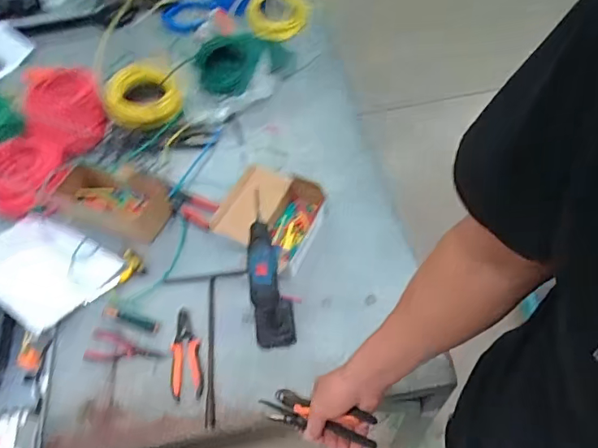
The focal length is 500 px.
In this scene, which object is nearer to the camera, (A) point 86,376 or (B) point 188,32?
(A) point 86,376

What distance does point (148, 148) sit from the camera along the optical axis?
1.171m

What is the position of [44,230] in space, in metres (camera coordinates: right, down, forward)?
(-0.553, 0.015, 1.082)

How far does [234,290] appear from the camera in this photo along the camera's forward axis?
38.82 inches

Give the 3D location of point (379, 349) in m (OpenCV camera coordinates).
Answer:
(0.090, 0.142, 0.563)

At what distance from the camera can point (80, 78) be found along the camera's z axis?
131.1cm

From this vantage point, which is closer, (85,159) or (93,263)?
(93,263)

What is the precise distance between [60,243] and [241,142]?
0.458 meters

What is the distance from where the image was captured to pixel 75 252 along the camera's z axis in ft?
3.357

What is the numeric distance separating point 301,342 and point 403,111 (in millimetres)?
1514

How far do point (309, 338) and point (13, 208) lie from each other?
0.712m

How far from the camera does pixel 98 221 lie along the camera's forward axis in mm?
1050

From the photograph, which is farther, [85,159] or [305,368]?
[85,159]

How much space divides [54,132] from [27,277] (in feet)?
1.259

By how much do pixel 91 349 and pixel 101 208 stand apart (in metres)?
0.304

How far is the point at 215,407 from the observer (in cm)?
85.6

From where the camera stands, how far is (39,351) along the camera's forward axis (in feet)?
2.929

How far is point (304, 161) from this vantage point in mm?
1168

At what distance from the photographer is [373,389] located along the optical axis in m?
0.596

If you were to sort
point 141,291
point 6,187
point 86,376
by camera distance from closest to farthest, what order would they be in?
point 86,376
point 141,291
point 6,187

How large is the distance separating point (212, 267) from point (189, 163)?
306 millimetres

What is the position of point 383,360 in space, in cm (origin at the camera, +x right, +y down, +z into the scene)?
(9.5, 15.5, 56.5)

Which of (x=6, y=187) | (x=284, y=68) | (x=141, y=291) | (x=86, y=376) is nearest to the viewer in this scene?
(x=86, y=376)
